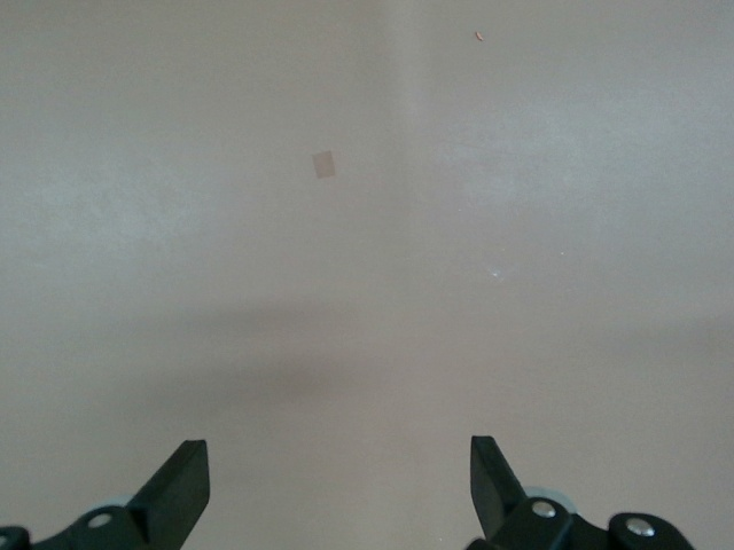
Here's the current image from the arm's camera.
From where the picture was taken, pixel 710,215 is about 51.9 centimeters away.
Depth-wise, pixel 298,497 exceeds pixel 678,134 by 8.6 centimeters.
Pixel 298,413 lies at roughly 57.8 centimeters from the camera.
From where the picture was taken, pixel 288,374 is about 57.1 centimeters away.
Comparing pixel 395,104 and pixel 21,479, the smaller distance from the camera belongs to pixel 395,104.
